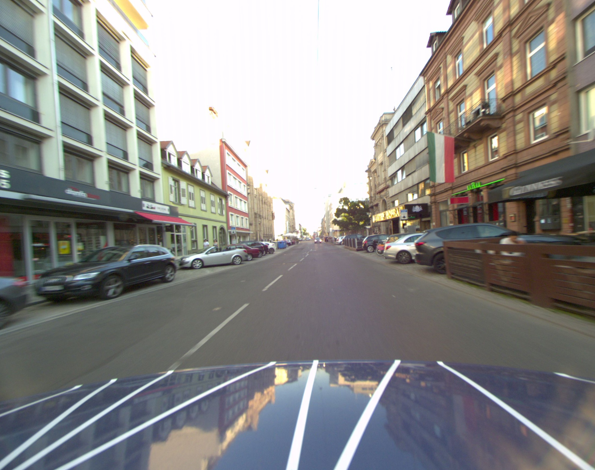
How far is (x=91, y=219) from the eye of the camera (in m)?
13.9

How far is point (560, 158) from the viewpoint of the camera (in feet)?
32.6

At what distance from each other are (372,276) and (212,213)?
2440 centimetres

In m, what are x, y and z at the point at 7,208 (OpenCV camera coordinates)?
(-11.14, -1.00, 10.31)

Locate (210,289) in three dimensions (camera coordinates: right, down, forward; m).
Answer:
(-3.17, 2.02, 9.21)

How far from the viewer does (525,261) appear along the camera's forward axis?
13.9 ft

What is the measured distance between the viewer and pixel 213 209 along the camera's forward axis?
3016 centimetres

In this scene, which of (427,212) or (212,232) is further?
(212,232)

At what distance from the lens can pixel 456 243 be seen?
7.63 m

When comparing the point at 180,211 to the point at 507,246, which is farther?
the point at 180,211

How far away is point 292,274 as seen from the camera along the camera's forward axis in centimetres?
1133

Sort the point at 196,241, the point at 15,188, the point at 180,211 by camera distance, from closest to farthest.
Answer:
the point at 15,188 < the point at 180,211 < the point at 196,241

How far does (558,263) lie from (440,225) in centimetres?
1954

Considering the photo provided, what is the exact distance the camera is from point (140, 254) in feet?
31.3

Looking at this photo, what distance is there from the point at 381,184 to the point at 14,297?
3779 cm

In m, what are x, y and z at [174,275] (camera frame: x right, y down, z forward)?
(-5.37, 1.79, 11.08)

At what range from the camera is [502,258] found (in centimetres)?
476

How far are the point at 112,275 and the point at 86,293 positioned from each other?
2.60 ft

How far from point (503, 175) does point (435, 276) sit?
32.8 feet

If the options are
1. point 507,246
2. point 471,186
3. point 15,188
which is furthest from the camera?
point 471,186

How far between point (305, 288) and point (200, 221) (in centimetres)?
2154

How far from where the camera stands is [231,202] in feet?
121
